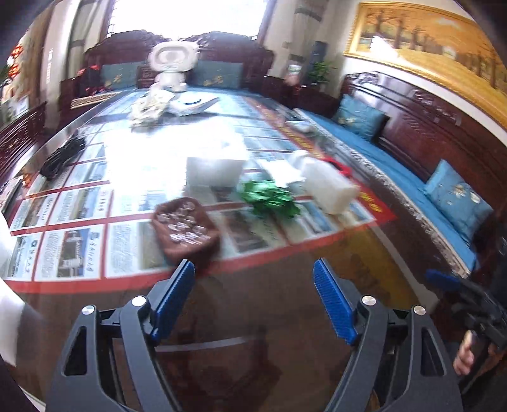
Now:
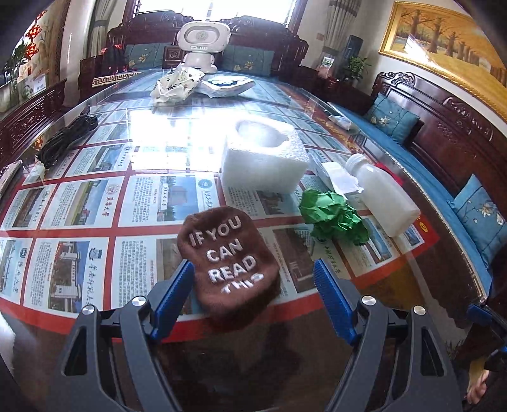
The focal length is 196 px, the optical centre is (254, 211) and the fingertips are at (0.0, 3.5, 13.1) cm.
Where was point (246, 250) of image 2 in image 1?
[195, 222]
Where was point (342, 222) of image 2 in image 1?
[273, 201]
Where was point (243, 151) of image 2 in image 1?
[195, 158]
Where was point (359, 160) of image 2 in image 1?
[300, 155]
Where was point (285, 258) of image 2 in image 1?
[228, 229]
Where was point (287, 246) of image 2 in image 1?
[231, 222]
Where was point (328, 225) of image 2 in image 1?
[262, 204]
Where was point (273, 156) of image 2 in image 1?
[217, 158]
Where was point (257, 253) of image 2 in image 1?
[204, 225]
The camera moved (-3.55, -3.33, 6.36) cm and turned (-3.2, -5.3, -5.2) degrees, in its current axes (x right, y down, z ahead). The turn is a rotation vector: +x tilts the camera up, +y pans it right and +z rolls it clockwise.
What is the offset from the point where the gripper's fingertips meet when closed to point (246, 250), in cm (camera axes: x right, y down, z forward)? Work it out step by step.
In image 1: (195, 222)
Lens distortion: small
Corrected for the turn = (195, 222) rotated by (3.2, 5.3, 5.2) degrees = (214, 206)
Parallax in y = 206 − 250 = -44 px
Pixels from centre = 206 − 211 = -5 px
Depth = (focal length × move down − pixels from centre × move ahead) ÷ parallax = (196 × (-3.33) − (-5) × 6.36) ÷ (-44) = (-652.68 − (-31.8)) ÷ (-44) = -620.88 ÷ (-44) = 14.1 cm
Right of the camera = (x − centre x) × depth ÷ focal length = (246 − 254) × 14.1 ÷ 196 = -0.6 cm
Down from the camera = (y − centre y) × depth ÷ focal length = (250 − 211) × 14.1 ÷ 196 = 2.8 cm
Offset = (right, down, depth) − fingertips = (-0.6, 2.8, 14.1) − (0.0, 3.5, 13.1) = (-0.6, -0.7, 1.0) cm
Between the fingers? maybe
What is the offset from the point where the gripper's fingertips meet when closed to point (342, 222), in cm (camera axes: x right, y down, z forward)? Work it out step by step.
In image 1: (273, 201)
Lens distortion: too large to triangulate
Depth ≈ 17.2 cm
Right of the camera ≈ 8.3 cm
Down from the camera ≈ 1.1 cm
Offset = (right, down, depth) − fingertips = (8.3, 1.1, 17.2) − (0.0, 3.5, 13.1) = (8.3, -2.4, 4.1) cm
Between the fingers? no
